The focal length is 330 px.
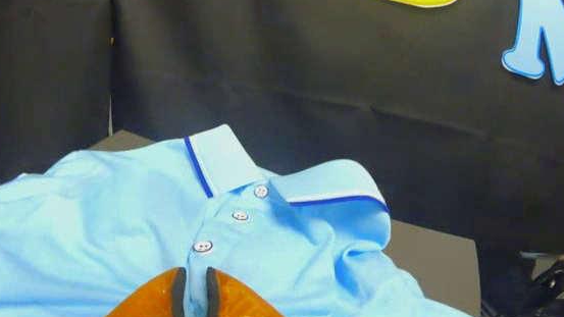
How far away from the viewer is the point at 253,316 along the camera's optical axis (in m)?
0.11

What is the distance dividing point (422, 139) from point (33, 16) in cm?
90.5

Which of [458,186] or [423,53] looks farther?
[458,186]

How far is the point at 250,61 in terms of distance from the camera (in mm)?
700

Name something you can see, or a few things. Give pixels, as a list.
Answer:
- shirt (74, 260)
- dark worktop (438, 260)

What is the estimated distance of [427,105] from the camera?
68.8 cm

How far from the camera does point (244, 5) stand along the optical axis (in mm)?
635

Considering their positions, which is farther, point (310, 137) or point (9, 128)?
point (310, 137)

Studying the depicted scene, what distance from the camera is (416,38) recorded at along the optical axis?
628 millimetres

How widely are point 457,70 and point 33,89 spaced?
0.93 meters

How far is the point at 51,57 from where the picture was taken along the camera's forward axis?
532 mm

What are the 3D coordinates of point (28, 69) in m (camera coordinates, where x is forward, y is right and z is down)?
(0.497, -0.508, -0.203)

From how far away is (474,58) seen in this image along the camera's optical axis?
2.006ft

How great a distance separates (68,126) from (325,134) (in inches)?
23.95

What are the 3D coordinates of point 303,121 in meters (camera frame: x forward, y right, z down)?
(0.763, 0.051, -0.096)

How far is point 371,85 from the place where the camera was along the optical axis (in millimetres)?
698

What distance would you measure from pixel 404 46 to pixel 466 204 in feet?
1.57
